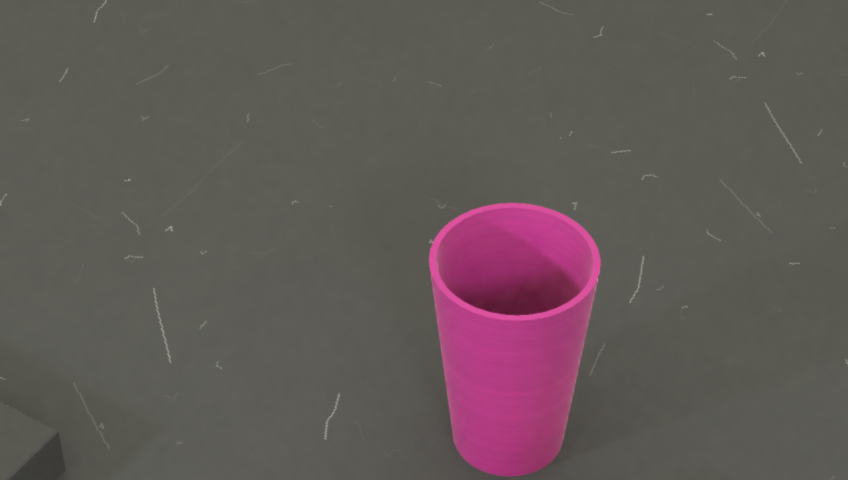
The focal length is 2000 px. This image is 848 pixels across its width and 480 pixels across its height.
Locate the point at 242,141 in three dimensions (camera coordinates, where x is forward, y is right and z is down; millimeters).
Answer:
(1063, -97, -52)

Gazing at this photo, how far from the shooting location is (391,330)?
37.75 inches

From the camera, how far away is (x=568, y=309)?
815 millimetres

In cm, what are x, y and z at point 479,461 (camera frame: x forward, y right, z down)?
(88.9, 2.5, 9.9)

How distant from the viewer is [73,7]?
3.781ft

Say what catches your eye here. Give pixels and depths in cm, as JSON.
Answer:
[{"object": "cup", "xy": [512, 354], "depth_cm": 82.6}]

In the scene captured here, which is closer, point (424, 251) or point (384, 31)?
point (424, 251)

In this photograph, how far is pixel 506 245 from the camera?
2.861 ft

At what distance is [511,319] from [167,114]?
33.7cm

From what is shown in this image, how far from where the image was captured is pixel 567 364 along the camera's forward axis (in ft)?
2.777

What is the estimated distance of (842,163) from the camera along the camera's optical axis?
1.048 meters

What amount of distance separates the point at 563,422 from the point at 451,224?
0.105 metres

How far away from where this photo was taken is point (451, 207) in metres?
1.024

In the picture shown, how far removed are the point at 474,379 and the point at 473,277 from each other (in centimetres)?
5.2

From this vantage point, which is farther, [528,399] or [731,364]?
[731,364]

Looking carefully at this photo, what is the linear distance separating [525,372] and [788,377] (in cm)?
16.3

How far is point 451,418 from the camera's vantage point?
89.2cm
